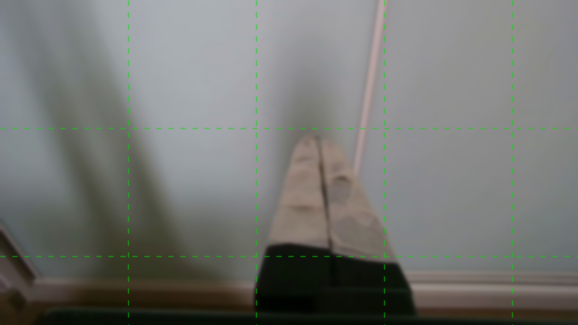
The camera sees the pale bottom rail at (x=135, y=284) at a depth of 85 centimetres.
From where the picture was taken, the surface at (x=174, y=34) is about 51 centimetres away.
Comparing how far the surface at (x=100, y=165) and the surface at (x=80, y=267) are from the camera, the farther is the surface at (x=80, y=267).
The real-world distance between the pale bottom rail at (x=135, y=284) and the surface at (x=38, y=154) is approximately 44 centimetres.
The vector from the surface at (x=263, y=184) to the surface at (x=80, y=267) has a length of 61 centimetres.
